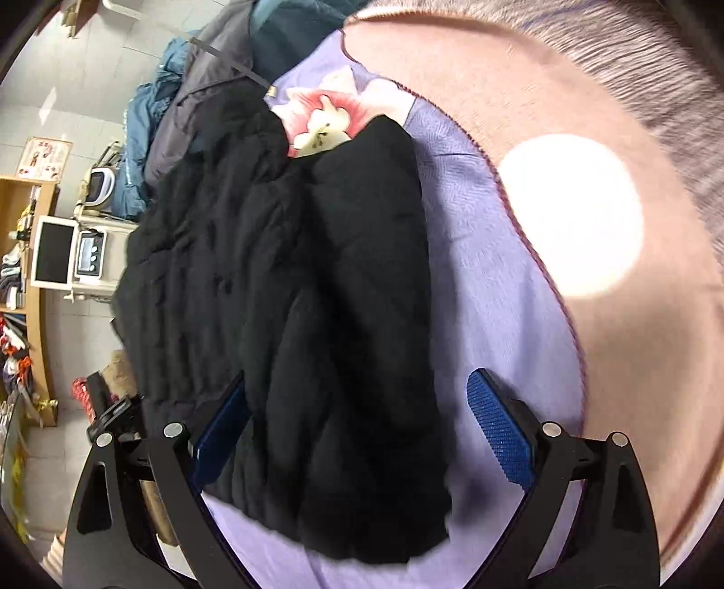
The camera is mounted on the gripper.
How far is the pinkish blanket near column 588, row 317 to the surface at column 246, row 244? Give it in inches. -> 5.8 inches.
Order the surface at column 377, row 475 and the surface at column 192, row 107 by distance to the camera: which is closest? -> The surface at column 377, row 475.
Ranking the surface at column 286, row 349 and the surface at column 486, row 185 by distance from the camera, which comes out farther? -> The surface at column 486, row 185.
